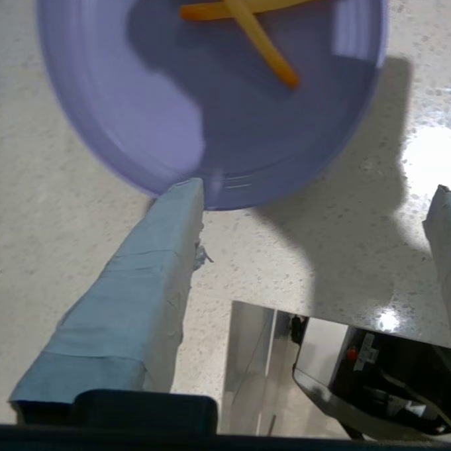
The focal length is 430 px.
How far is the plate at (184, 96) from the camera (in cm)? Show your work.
True size: about 18.5 cm
Edges: (56, 96), (372, 96)
Size in the image = 372 - 56 = 316 px
Depth = focal length * true size / size in the image = 430 * 18.5 / 316 = 25.2 cm
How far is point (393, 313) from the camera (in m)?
0.286
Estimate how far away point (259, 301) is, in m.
0.297
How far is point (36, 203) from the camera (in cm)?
30.1
